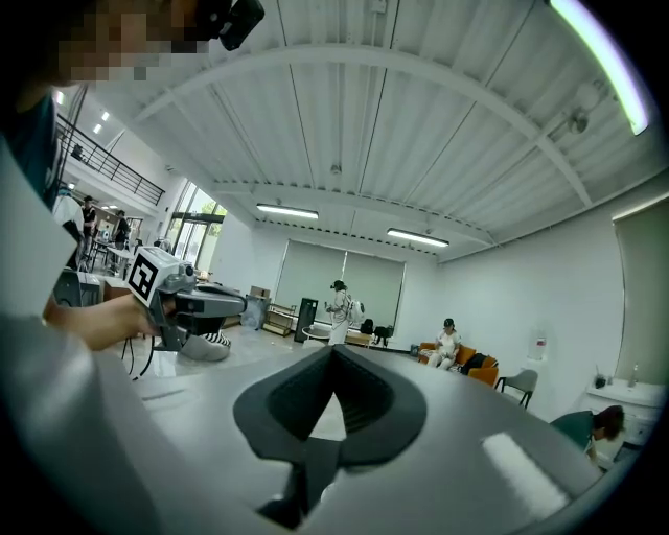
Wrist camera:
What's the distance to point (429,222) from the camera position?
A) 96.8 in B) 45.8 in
A
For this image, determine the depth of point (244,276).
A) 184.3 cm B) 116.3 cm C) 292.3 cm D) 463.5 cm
D
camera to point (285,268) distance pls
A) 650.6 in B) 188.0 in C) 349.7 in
B
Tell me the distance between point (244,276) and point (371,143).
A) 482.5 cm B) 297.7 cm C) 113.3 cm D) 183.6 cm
A
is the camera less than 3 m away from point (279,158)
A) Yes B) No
A
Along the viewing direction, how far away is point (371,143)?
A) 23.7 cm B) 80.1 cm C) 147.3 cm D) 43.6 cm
C
